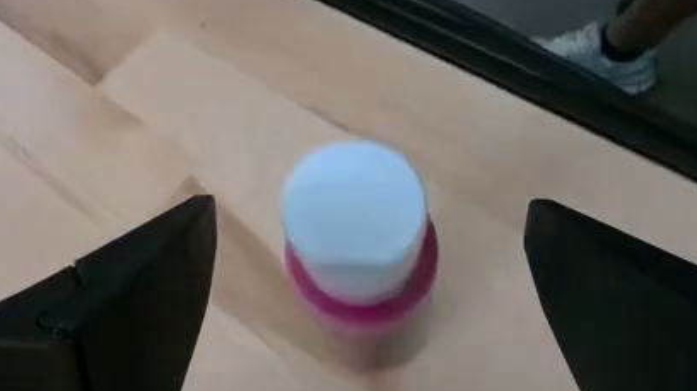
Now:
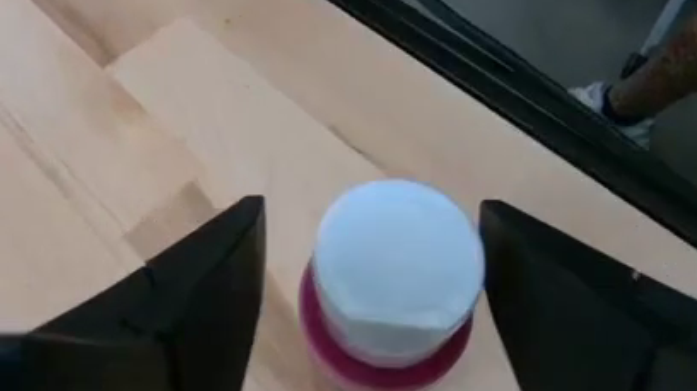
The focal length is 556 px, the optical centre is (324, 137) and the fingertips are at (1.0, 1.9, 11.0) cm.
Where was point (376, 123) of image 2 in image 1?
[353, 98]
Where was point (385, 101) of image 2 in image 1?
[359, 76]
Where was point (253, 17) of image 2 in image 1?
[225, 18]
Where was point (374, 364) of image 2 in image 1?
[357, 303]
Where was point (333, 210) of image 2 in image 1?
[292, 180]
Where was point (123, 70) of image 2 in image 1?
[112, 86]
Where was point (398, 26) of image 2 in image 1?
[363, 3]
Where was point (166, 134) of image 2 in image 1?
[160, 138]
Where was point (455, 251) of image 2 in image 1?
[399, 193]
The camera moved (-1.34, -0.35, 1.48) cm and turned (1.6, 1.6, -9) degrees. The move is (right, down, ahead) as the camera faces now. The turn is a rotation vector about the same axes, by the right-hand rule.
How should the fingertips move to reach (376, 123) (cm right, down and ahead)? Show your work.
Match in image 1: (353, 98)
Lens distortion: small
Without the rotation = (353, 98) rotated by (-1.6, -1.6, 9) degrees = (342, 117)
Disparity in x = 342 − 376 = -34 px
Pixels from centre = 342 − 324 = 18 px
Depth = (focal length × move right − pixels from centre × move ahead) ÷ disparity = (556 × (-1.34) − 18 × 1.48) ÷ (-34) = (-745.04 − 26.64) ÷ (-34) = -771.68 ÷ (-34) = 22.7 cm
Right of the camera = (x − centre x) × depth ÷ focal length = (376 − 324) × 22.7 ÷ 556 = 2.1 cm
Down from the camera = (y − centre y) × depth ÷ focal length = (123 − 137) × 22.7 ÷ 556 = -0.6 cm
From the fingertips = (right, down, depth) − fingertips = (2.1, -0.6, 22.7) − (1.0, 1.9, 11.0) = (1.1, -2.5, 11.7) cm
Would the fingertips close on that exact spot? no
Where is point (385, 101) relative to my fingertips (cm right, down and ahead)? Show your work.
Match in image 1: (359, 76)
Lens distortion: small
Without the rotation = (359, 76) rotated by (-1.6, -1.6, 9) degrees = (351, 97)
Disparity in x = 351 − 385 = -34 px
Pixels from centre = 351 − 324 = 27 px
Depth = (focal length × move right − pixels from centre × move ahead) ÷ disparity = (556 × (-1.34) − 27 × 1.48) ÷ (-34) = (-745.04 − 39.96) ÷ (-34) = -785 ÷ (-34) = 23.1 cm
Right of the camera = (x − centre x) × depth ÷ focal length = (385 − 324) × 23.1 ÷ 556 = 2.5 cm
Down from the camera = (y − centre y) × depth ÷ focal length = (101 − 137) × 23.1 ÷ 556 = -1.5 cm
From the fingertips = (right, down, depth) − fingertips = (2.5, -1.5, 23.1) − (1.0, 1.9, 11.0) = (1.5, -3.4, 12.1) cm
Would the fingertips close on that exact spot? no
